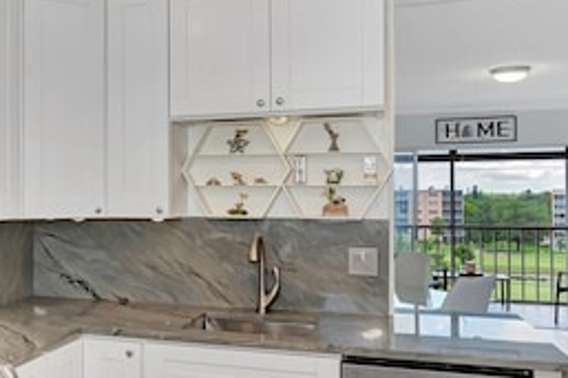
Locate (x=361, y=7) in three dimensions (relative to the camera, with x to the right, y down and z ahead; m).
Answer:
(0.29, -0.74, 2.68)

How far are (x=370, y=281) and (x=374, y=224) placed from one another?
265 millimetres

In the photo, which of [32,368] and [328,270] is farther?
[328,270]

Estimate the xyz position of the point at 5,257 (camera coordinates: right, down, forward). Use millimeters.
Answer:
(-1390, 344, 2916)

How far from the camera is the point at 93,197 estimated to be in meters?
2.81

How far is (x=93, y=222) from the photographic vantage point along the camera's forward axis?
124 inches

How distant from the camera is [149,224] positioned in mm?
3140

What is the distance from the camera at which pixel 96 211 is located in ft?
9.26

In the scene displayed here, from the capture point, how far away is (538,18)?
4.24m

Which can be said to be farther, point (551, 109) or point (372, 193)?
point (551, 109)

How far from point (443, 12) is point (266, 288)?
6.84ft

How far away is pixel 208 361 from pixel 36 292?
127cm

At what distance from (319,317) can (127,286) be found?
0.99 m

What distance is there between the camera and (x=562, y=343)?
262 inches

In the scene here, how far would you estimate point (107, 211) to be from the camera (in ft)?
9.35

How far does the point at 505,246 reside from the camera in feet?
28.5

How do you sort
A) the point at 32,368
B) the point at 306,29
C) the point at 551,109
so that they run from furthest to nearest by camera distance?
the point at 551,109, the point at 306,29, the point at 32,368

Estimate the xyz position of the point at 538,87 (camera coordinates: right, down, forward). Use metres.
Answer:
(2.44, -1.00, 6.84)

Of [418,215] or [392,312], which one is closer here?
[392,312]

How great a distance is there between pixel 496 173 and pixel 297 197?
615cm

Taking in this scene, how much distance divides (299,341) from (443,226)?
6.66 m

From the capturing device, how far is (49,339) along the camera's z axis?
89.5 inches

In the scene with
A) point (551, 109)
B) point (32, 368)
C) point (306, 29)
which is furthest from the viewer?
point (551, 109)
